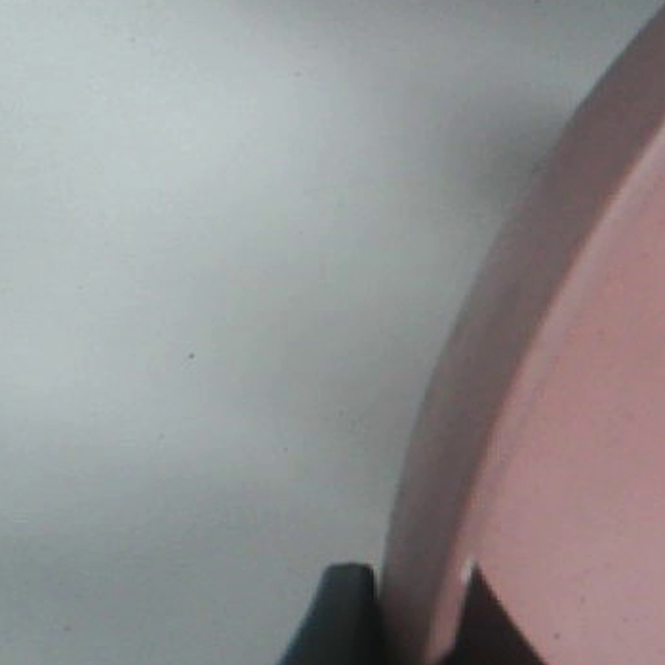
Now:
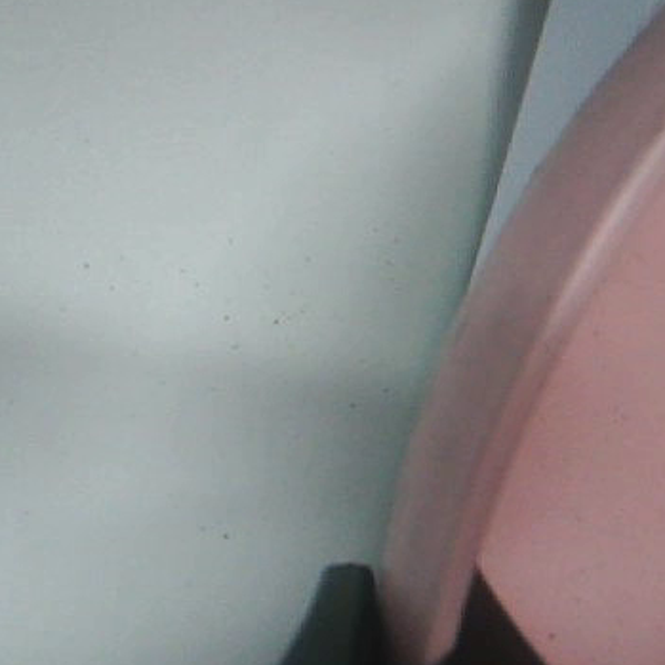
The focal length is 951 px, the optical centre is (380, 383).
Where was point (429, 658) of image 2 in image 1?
on the gripper
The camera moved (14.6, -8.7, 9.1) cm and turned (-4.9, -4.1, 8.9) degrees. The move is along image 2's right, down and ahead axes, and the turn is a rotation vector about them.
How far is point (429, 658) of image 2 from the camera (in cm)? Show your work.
Match in image 1: it moves with the camera, so can't triangulate
Estimated depth ≈ 9.2 cm
